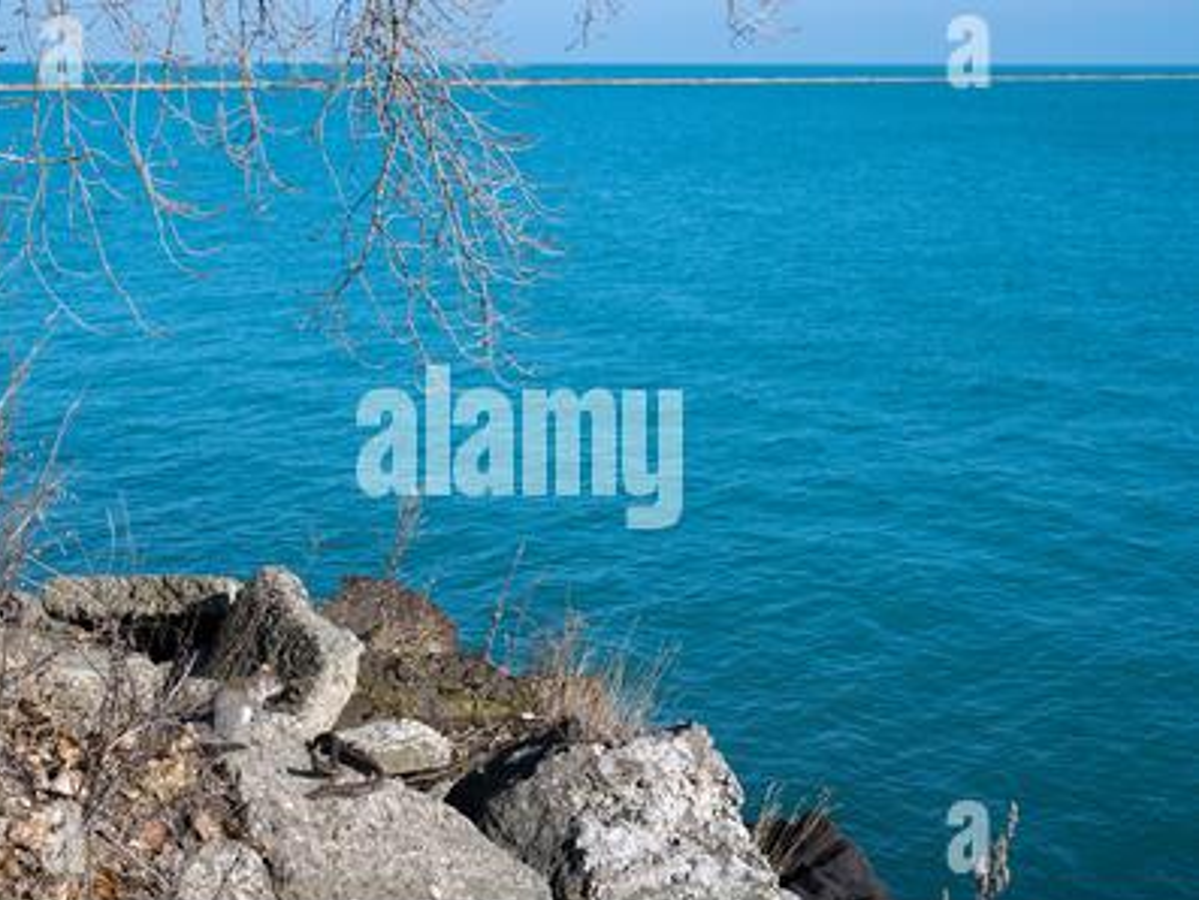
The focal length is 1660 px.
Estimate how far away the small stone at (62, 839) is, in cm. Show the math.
Opposite edges: (67, 801), (64, 877)
Real size ≈ 24.1 cm
Size in pixels = √((67 − 64)² + (877 − 801)²) = 76 px
Depth = focal length × real size ÷ size in pixels = 1660 × 24.1 ÷ 76 = 526.4 cm
